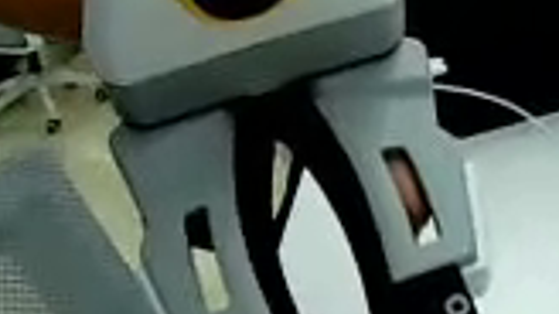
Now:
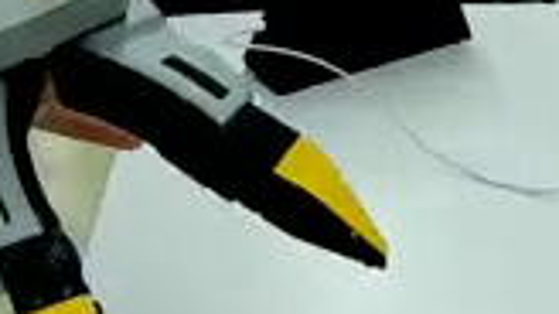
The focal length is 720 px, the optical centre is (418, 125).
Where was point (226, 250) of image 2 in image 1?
hidden
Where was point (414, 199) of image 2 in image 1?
out of view
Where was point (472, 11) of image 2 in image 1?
out of view
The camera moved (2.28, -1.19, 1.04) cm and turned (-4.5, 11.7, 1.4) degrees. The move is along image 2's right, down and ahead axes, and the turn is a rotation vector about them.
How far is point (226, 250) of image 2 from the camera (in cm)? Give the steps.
Same point in image 1: hidden, so can't triangulate
Depth ≈ 42.2 cm
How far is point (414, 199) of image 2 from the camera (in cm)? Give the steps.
Same point in image 1: out of view, so can't triangulate
Depth ≈ 48.0 cm
